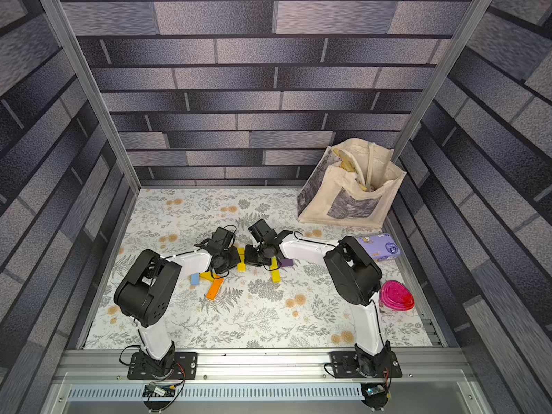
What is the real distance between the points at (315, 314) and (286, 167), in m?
0.658
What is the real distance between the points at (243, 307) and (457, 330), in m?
0.687
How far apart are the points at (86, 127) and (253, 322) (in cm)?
89.7
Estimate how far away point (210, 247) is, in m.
0.782
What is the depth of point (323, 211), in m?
1.029
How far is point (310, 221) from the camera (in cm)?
109.7
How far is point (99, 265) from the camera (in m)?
0.966
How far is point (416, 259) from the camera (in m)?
0.982
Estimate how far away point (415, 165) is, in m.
0.986
